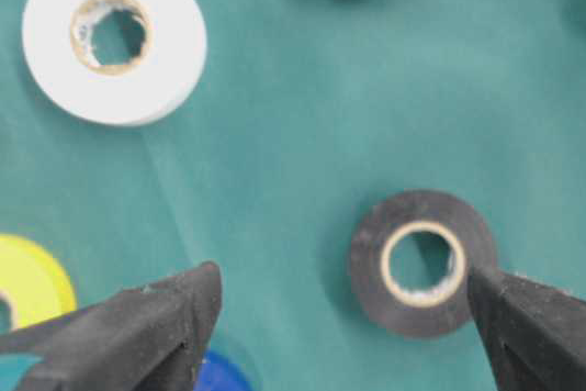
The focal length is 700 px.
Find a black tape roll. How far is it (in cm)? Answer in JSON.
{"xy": [435, 312], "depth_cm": 30.7}
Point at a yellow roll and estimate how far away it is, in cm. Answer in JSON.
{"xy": [37, 293], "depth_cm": 31.1}
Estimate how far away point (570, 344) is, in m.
0.108
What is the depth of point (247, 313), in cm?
33.0
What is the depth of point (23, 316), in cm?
31.2
